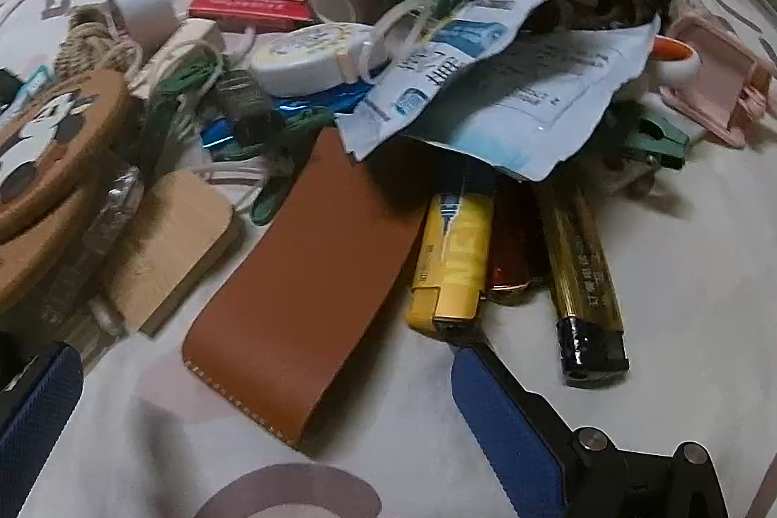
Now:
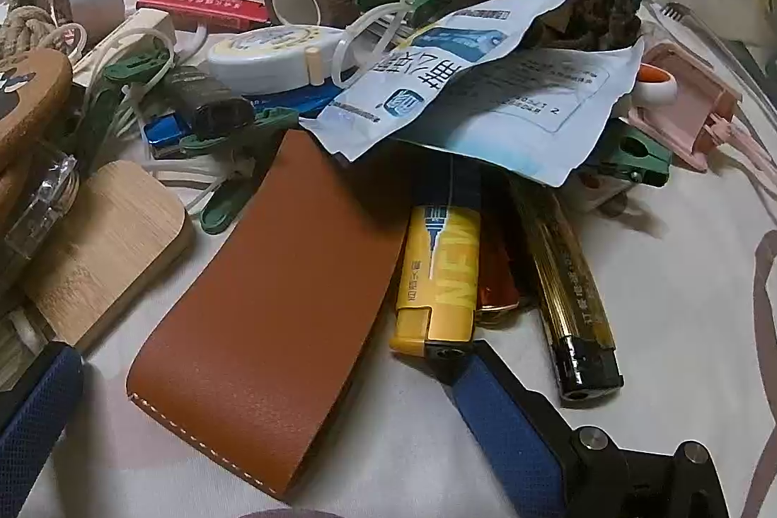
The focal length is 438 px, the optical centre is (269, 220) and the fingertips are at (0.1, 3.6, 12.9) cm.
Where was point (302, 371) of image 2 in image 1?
[318, 343]
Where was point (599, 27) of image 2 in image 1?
[627, 0]
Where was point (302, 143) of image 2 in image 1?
[333, 140]
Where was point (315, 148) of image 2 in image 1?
[340, 146]
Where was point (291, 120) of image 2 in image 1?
[326, 119]
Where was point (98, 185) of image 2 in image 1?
[159, 189]
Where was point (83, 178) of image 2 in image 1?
[146, 184]
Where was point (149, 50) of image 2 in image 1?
[200, 59]
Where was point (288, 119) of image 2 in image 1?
[323, 118]
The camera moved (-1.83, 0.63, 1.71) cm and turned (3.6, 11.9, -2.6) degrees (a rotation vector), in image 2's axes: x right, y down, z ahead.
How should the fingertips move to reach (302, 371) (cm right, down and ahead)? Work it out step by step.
Match in image 1: (318, 343)
Lens distortion: small
Corrected for the turn = (318, 343) rotated by (-3.6, -11.9, 2.6) degrees = (220, 373)
Shift in x = 220 - 302 = -82 px
Pixels from centre = 220 - 269 = -49 px
Depth = (focal length * move right - pixels from centre * move ahead) / shift = (438 * (-1.83) - (-49) * 1.71) / (-82) = (-801.54 - (-83.79)) / (-82) = -717.75 / (-82) = 8.8 cm
Right of the camera ≈ 0.7 cm
Down from the camera ≈ 3.2 cm
From the fingertips = (right, down, depth) - fingertips = (0.7, 3.2, 8.8) - (0.1, 3.6, 12.9) = (0.6, -0.4, -4.1) cm
Between the fingers? maybe
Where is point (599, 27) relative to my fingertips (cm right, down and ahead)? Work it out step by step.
Match in image 1: (627, 0)
Lens distortion: too large to triangulate
Depth ≈ 13.6 cm
Right of the camera ≈ 14.4 cm
Down from the camera ≈ -8.4 cm
From the fingertips = (right, down, depth) - fingertips = (14.4, -8.4, 13.6) - (0.1, 3.6, 12.9) = (14.3, -12.0, 0.7) cm
Between the fingers? no
